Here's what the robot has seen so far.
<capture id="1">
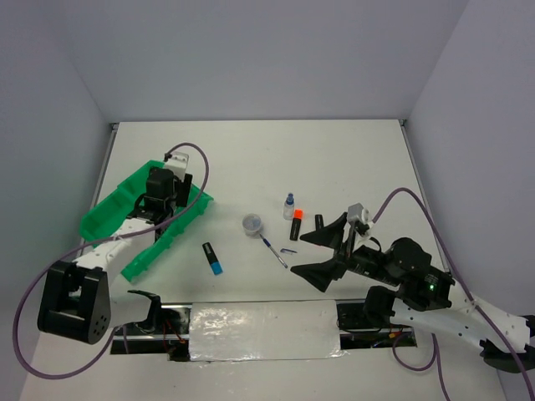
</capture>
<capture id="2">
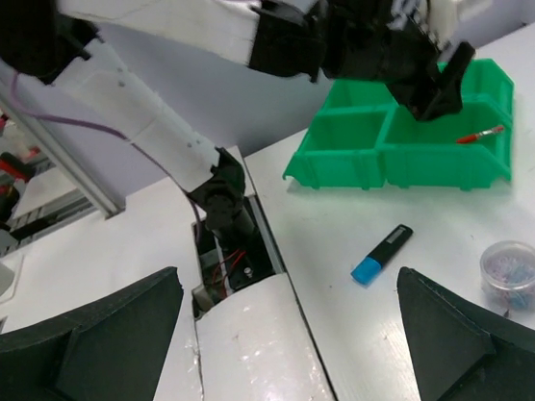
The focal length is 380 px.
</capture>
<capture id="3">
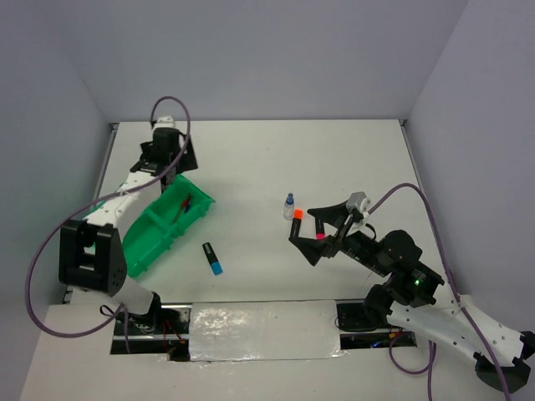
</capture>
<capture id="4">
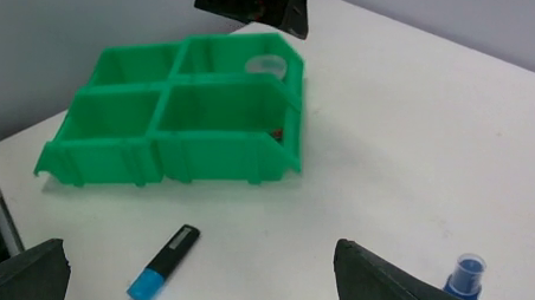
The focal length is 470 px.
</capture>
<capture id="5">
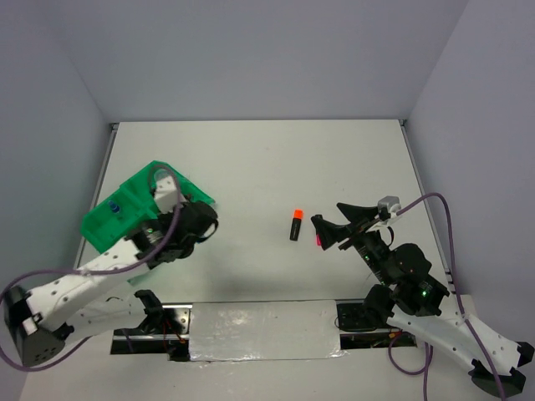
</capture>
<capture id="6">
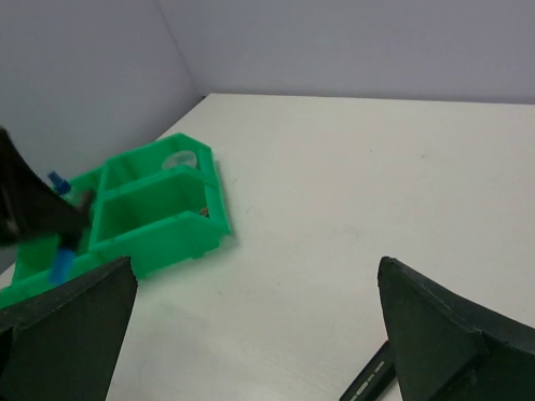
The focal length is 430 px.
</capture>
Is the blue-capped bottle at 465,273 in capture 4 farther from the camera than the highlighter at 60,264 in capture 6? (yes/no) No
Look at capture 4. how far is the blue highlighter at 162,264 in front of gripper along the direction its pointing Approximately 17.7 centimetres
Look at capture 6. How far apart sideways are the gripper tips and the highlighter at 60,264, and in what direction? Left 19.3 centimetres
